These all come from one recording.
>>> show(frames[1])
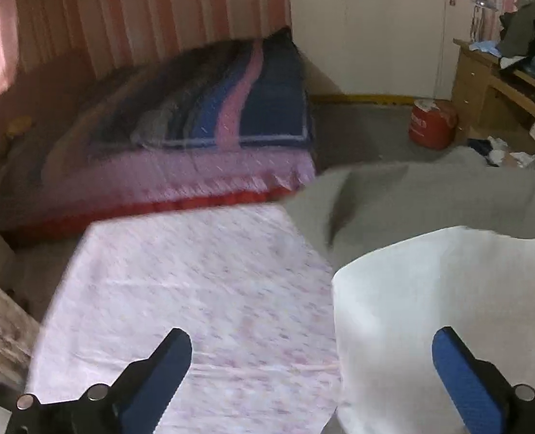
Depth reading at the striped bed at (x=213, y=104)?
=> 113.0 centimeters
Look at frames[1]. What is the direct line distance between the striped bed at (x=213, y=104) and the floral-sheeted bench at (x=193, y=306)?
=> 104.2 centimeters
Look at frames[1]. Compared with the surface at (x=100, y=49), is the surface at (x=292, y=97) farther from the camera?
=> No
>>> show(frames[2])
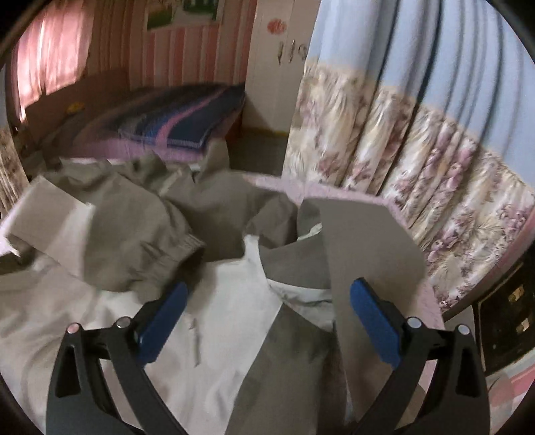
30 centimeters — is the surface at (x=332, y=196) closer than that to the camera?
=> No
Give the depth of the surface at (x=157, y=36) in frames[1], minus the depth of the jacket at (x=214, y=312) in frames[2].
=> 226.8 centimeters
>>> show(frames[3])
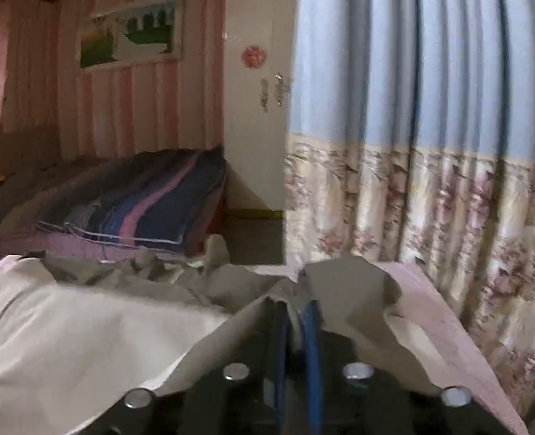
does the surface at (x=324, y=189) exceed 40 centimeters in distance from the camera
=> Yes
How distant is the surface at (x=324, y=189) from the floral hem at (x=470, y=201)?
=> 30.6 centimeters
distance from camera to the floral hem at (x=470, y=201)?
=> 55.4 centimeters
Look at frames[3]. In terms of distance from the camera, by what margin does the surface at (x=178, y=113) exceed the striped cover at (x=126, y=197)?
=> 140.7 centimeters
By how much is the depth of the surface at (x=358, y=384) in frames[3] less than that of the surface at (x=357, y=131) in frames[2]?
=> 27.1 centimeters
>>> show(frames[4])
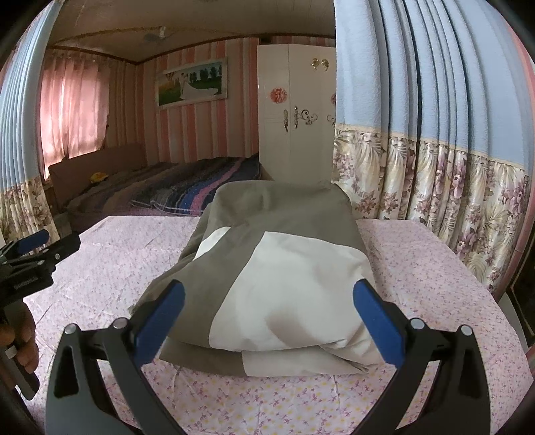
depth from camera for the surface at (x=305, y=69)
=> 202.8 centimeters
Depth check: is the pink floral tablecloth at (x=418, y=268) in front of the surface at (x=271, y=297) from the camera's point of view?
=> No
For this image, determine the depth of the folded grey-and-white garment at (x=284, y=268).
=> 20.2 centimeters
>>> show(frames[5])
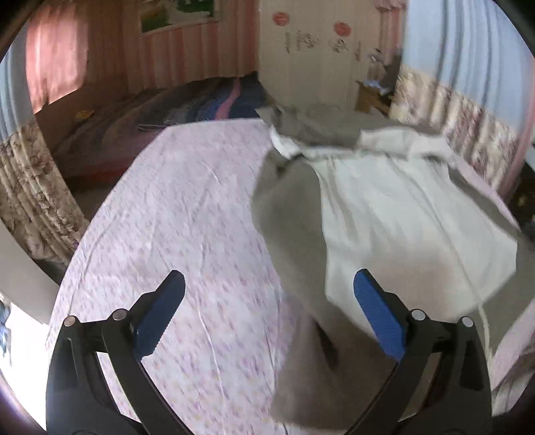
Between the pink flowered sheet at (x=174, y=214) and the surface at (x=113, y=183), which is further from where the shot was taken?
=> The surface at (x=113, y=183)
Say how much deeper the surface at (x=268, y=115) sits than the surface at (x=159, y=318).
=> 32.5 centimeters
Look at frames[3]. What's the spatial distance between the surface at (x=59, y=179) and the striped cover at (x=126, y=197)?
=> 108.7 centimeters
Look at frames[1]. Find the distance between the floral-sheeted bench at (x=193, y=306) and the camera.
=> 25.0 centimeters
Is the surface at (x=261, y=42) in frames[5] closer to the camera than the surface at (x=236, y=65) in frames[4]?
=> Yes
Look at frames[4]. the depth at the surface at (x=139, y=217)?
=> 55.1 centimeters
